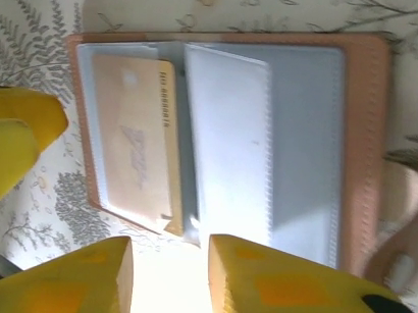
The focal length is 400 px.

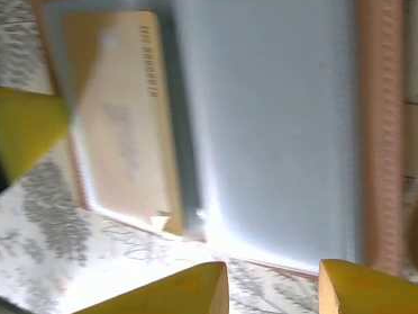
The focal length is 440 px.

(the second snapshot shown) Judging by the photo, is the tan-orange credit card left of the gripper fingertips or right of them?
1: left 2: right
1: left
